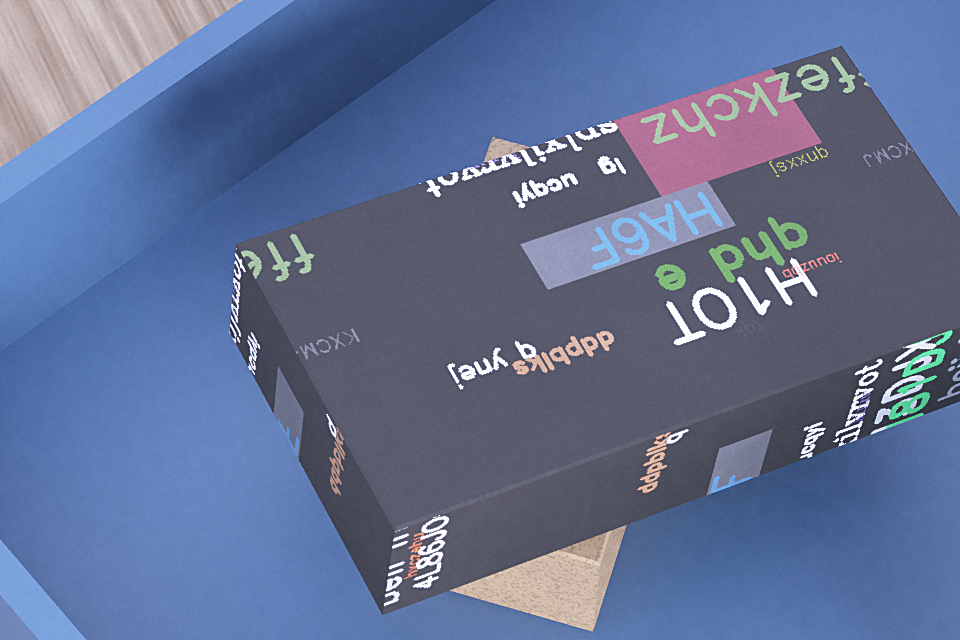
What's the z-distance of the box seen at (605,324) from the camera (centimetres)? 89.2 cm
What's the z-distance of the spot at (882,562) from the camera (centimetres)? 96.9 cm
What's the z-distance of the spot at (804,621) from the camera (centimetres)? 96.1 cm
What's the z-distance of the spot at (172,15) from the camera (centimetres)? 105.2 cm
What's the z-distance of the spot at (142,481) from the camera (centimetres)? 97.8 cm
What's the z-distance of the spot at (620,159) from the camera (centimetres)? 92.3 cm
How far back from the lens is the spot at (496,106) (centimetres)? 103.5 cm
